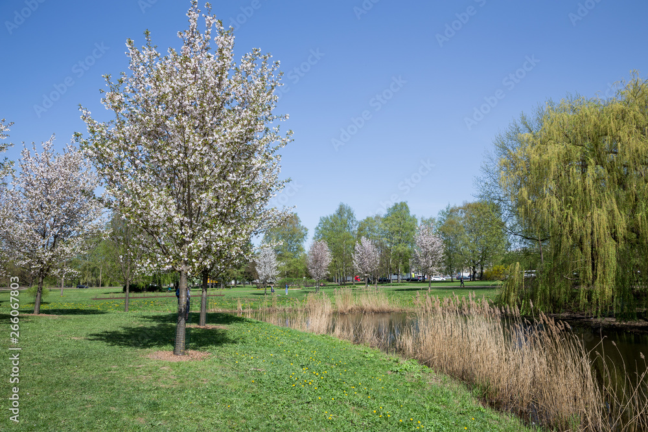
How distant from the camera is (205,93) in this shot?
9.41 metres

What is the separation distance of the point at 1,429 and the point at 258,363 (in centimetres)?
508

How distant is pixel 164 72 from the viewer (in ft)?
30.5

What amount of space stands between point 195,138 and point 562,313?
1802 centimetres

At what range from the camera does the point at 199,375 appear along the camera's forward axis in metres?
7.51

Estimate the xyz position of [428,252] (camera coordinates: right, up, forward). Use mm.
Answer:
(11526, -4093, 41188)

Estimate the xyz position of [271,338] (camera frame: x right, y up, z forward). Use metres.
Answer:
(-1.74, -4.09, 12.41)

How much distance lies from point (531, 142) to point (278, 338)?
14.9 metres

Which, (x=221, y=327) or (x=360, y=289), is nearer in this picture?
(x=221, y=327)

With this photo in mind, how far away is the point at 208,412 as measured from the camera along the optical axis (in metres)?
5.71

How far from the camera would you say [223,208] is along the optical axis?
9.42 meters

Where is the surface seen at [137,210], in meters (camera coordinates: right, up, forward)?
(-4.17, 0.12, 8.30)

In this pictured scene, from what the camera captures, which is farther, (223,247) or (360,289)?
(360,289)

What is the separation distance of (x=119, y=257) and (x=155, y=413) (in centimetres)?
1579

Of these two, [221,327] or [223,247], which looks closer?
[223,247]

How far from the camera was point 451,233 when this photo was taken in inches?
1844

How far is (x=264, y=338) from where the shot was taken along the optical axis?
12305 millimetres

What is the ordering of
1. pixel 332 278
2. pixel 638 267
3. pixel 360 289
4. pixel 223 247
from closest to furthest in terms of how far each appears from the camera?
pixel 223 247 < pixel 638 267 < pixel 360 289 < pixel 332 278

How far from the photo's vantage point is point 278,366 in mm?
8773

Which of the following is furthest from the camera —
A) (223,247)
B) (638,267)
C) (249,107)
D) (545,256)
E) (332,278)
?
(332,278)

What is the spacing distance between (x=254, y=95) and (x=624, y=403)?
38.7 ft

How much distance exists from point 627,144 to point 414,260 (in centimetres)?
3042

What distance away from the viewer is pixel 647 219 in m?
13.4
